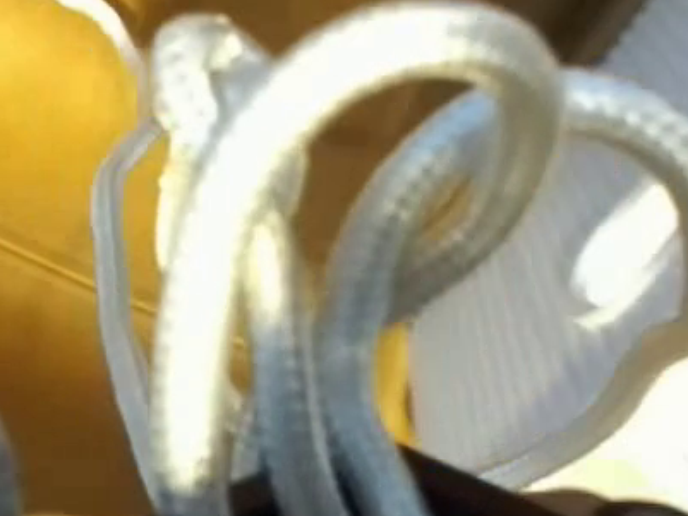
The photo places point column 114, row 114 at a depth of 442 mm.
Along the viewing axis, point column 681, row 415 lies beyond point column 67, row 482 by 90 mm.
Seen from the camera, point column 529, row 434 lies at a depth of 328 mm.
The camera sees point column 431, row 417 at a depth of 406 mm.
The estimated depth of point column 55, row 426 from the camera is 403 mm.
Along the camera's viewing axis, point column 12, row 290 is 440 mm out.
